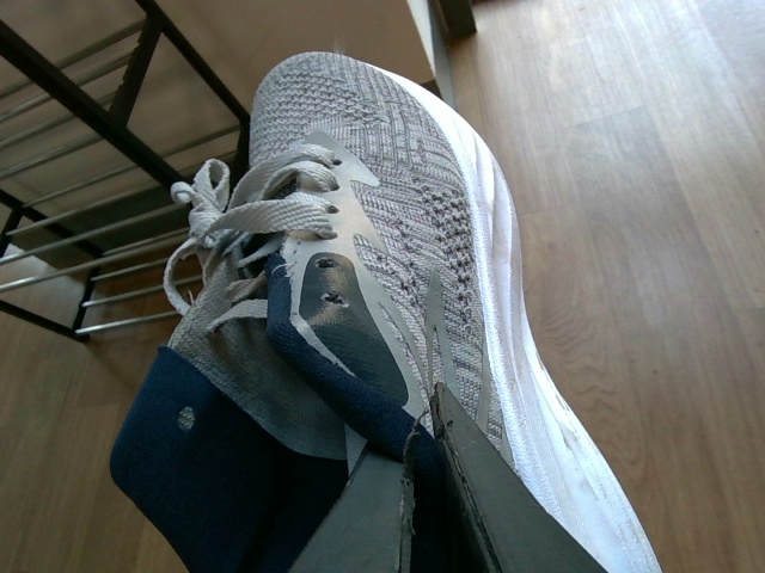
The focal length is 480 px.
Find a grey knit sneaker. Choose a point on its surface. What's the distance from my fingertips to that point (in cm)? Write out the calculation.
Where the fingertips would meet: at (420, 398), depth: about 10.0 cm
Grey knit sneaker: at (378, 281), depth: about 11.0 cm
Ahead = object depth - fingertip depth = 11.0 - 10.0 = 1.0 cm
Right of the fingertips: about -0.9 cm
Down from the fingertips: about -2.5 cm
Distance = sqrt(ahead^2 + right^2 + down^2) = sqrt(1.0^2 + (-0.9)^2 + (-2.5)^2) = 2.8 cm
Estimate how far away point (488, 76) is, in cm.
83.1
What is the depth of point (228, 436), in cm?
11.3
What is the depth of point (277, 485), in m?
0.11
